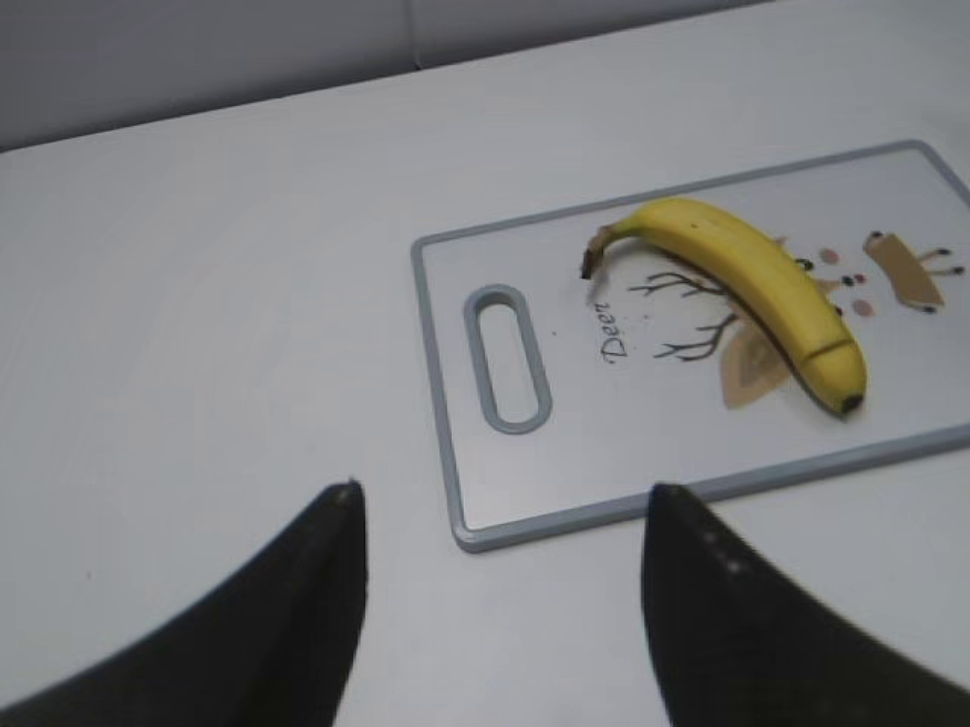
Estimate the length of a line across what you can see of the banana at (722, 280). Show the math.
True span ≈ 16.0 cm
Edge pixels: (615, 223), (862, 356)
Span in the image = sqrt((862 - 615)^2 + (356 - 223)^2) = 281 px
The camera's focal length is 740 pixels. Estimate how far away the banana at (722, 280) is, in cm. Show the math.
Distance = focal length * true span / span in the image = 740 * 16.0 / 281 = 42.1 cm
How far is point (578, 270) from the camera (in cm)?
47.8
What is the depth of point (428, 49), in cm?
66.6
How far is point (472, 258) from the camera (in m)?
0.495
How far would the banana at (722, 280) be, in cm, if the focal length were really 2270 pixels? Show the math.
Distance = focal length * true span / span in the image = 2270 * 16.0 / 281 = 129.3 cm
